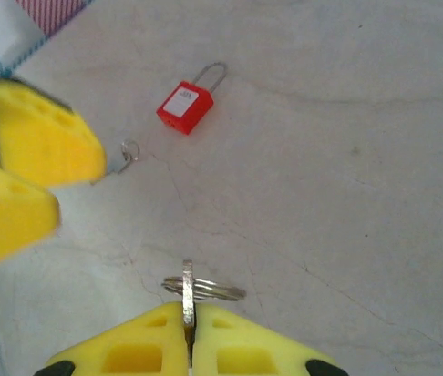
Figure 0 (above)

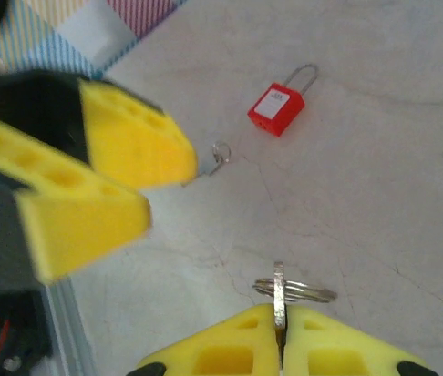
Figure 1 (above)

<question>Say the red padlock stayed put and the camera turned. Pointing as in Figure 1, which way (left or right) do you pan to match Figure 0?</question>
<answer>right</answer>
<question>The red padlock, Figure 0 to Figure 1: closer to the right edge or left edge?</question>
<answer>right edge</answer>
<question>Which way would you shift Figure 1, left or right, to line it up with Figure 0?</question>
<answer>left</answer>
